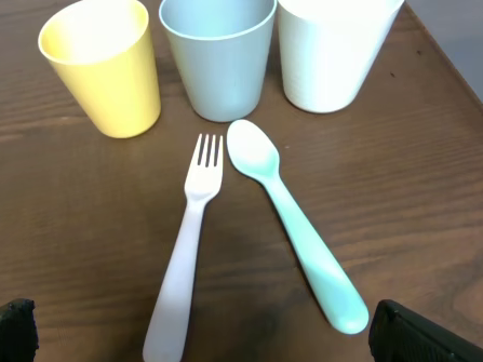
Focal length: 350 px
So the gripper's too far from the yellow cup @ (95, 42) — which way should it move in the image, up or down? Return JSON. -> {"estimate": "up"}
Closer to the gripper's fingertips: the teal spoon @ (254, 155) or the fork @ (165, 338)? Return JSON. -> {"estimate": "fork"}
On screen, relative to the teal spoon @ (254, 155), is the grey cup @ (235, 54) up or down? Return JSON. -> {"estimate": "up"}
So in this frame, is the yellow cup @ (95, 42) off to the right or the left of the gripper? Return JSON. -> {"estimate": "left"}
Toward the grey cup @ (235, 54): must the yellow cup @ (95, 42) shift left or right in the frame? Return JSON. -> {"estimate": "right"}
